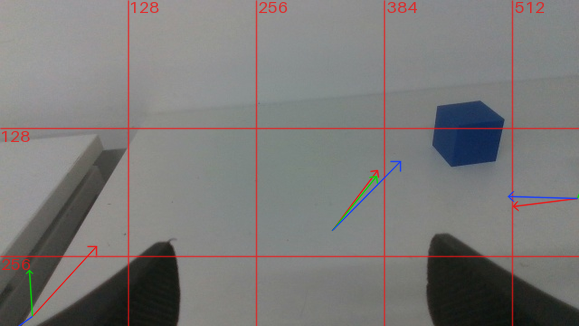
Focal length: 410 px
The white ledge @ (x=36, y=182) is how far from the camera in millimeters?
Approx. 469 millimetres
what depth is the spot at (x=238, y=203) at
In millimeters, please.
Approx. 412 millimetres
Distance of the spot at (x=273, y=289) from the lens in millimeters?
Approx. 316 millimetres
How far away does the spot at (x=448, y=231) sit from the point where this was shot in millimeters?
Approx. 355 millimetres
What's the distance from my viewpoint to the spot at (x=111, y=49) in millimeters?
Approx. 561 millimetres
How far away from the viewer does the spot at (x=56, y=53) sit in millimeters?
Approx. 561 millimetres
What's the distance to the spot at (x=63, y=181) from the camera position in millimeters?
Approx. 471 millimetres
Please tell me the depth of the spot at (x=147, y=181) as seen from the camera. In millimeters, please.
Approx. 458 millimetres
